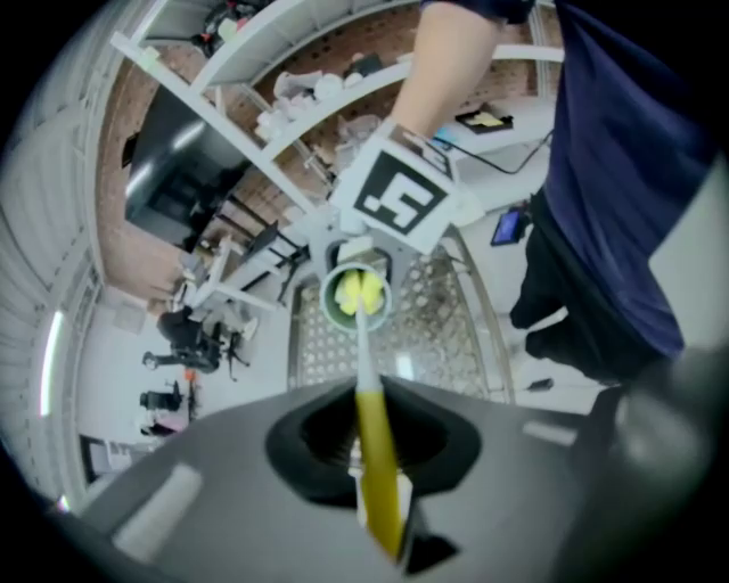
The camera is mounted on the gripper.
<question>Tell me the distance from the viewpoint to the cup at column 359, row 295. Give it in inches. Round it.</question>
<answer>Maybe 8 inches.</answer>
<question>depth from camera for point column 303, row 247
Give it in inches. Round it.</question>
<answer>69 inches, roughly.</answer>
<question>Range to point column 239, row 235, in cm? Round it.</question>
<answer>Roughly 143 centimeters from the viewpoint.</answer>
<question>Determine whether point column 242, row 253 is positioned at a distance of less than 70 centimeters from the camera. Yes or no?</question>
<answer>no</answer>
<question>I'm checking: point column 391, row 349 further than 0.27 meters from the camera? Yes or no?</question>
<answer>yes</answer>
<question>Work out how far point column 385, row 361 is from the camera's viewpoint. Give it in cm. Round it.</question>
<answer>It's about 40 centimeters away.</answer>
